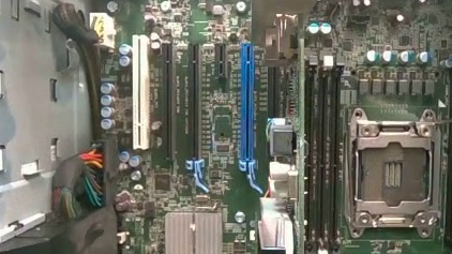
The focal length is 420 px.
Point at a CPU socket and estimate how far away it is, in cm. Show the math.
Pixel: (389, 188)
Edge pixels: (391, 227), (393, 121)
Apparent size = √((393 − 391)² + (227 − 121)²) = 106 px
Real size ≈ 8.4 cm
Depth = focal length × real size ÷ apparent size = 420 × 8.4 ÷ 106 = 33.3 cm
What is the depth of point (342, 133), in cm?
33.2
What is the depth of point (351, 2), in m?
0.324
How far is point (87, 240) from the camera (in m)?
0.261
